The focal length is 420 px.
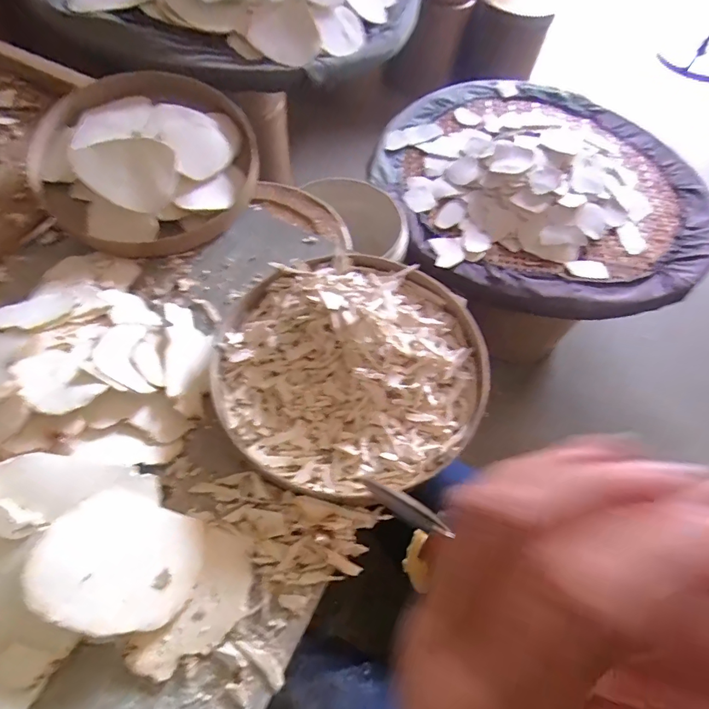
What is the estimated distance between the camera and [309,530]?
393mm

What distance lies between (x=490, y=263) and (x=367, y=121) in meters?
0.58

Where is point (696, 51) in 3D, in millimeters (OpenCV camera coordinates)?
(1184, -1048, 1437)

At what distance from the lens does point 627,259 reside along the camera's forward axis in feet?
2.97

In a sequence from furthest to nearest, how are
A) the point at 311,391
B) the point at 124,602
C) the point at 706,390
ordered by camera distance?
the point at 706,390
the point at 311,391
the point at 124,602

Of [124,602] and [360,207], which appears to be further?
[360,207]

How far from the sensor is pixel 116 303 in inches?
20.03

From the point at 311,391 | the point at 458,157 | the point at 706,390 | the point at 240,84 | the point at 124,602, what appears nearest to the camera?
the point at 124,602

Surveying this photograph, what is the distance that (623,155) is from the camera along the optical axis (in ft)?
3.39

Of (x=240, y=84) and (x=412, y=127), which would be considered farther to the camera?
(x=412, y=127)

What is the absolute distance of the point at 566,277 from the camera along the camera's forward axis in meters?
0.87

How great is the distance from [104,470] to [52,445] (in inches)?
2.09

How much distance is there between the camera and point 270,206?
66.3 cm

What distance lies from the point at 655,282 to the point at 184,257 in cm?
91.1

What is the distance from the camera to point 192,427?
0.46 metres

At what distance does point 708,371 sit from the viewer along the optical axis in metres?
1.14

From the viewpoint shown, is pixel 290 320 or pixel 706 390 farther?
pixel 706 390

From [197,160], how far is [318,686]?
64.4 cm

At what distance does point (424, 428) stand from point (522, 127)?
918 mm

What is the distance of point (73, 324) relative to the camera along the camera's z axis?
49.5 centimetres

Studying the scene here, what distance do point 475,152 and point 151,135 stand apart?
0.72 metres

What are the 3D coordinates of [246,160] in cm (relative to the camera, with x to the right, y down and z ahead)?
(-16.4, -29.5, 62.9)

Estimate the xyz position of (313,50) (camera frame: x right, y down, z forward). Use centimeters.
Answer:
(-8.0, -59.0, 80.7)
